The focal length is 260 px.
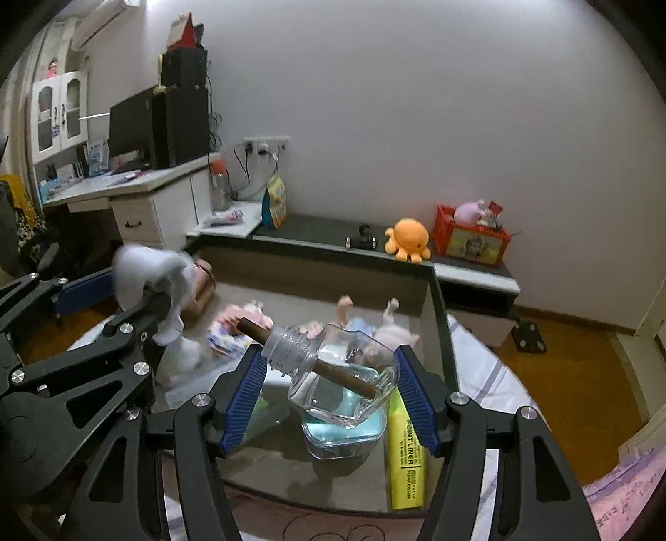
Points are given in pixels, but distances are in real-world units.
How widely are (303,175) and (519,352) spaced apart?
4.763 feet

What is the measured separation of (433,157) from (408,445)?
1.148 meters

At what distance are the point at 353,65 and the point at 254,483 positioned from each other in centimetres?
126.5

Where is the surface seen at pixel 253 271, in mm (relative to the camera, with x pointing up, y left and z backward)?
(17, 86, -291)

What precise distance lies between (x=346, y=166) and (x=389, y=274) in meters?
0.969

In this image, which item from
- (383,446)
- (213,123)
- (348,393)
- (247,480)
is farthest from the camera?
(213,123)

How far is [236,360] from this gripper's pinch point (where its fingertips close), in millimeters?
85

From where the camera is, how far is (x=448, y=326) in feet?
0.606

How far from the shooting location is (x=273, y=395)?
0.144 m

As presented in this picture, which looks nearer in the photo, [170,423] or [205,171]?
[170,423]

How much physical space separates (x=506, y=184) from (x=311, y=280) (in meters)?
1.200

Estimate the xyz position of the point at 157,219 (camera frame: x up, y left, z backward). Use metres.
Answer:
(0.253, 0.649, -0.802)

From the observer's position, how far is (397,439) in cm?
14.9

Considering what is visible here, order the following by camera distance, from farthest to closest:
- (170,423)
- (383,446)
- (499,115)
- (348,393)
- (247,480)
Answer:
(499,115) > (383,446) > (247,480) > (348,393) > (170,423)

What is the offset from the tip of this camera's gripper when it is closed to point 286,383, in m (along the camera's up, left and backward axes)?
(-0.020, 0.025, -0.011)

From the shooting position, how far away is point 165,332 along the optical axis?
13.7cm

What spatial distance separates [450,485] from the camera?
1.58 inches

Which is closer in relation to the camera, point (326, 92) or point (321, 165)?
point (326, 92)

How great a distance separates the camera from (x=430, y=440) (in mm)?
65

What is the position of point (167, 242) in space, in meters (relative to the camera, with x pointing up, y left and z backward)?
(0.175, 0.651, -0.891)

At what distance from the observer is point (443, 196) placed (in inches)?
41.91

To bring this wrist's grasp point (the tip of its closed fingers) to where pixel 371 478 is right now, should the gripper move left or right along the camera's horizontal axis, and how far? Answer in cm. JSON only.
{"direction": "right", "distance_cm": 2.9}

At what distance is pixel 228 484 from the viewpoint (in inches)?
3.69

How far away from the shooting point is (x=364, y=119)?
93.6 cm

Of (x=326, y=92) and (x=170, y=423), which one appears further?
(x=326, y=92)

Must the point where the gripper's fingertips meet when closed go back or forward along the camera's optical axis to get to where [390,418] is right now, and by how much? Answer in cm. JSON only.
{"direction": "forward", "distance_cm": 3.6}

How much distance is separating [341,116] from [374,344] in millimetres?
1127
